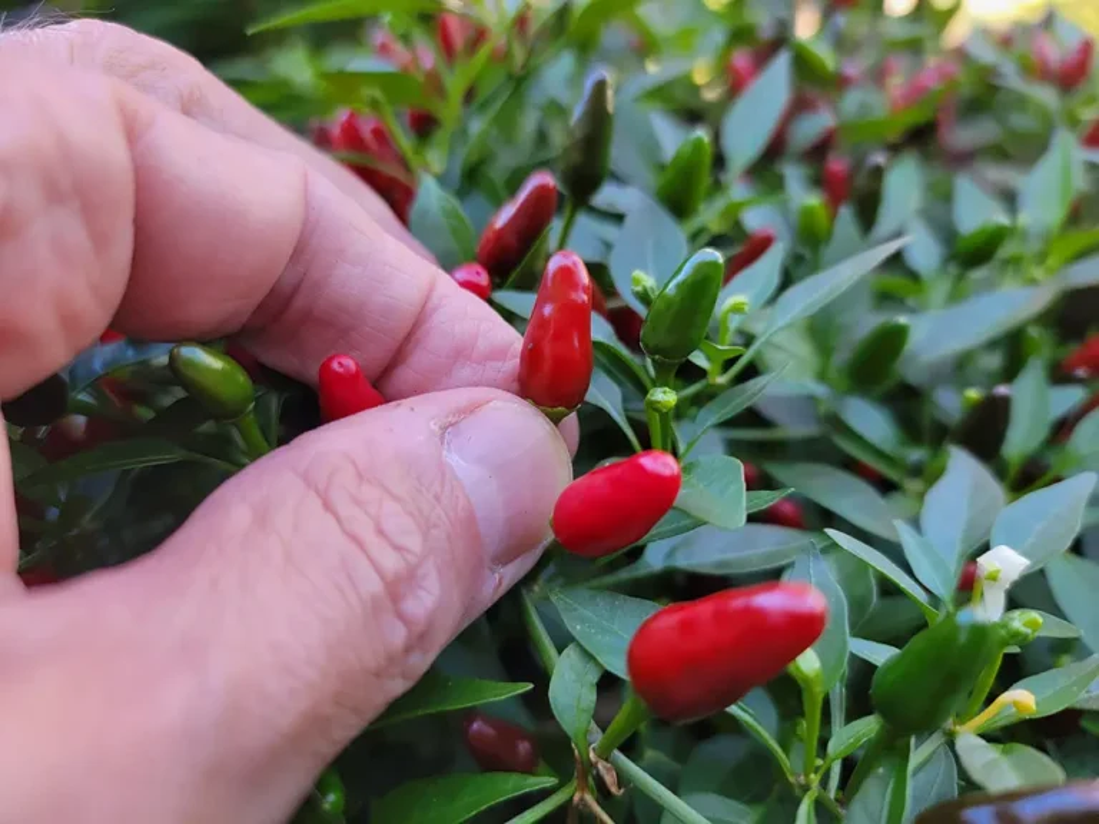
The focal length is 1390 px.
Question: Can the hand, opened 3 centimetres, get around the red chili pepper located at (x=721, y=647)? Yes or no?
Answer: Yes

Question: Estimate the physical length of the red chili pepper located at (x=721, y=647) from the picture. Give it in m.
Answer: 0.023 metres

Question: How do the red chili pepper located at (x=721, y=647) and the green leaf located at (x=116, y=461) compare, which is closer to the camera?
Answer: The red chili pepper

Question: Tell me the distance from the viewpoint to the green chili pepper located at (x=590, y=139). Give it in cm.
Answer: 20.5 centimetres

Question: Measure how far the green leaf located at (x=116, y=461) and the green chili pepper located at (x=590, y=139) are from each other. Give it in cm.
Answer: 8.2 centimetres

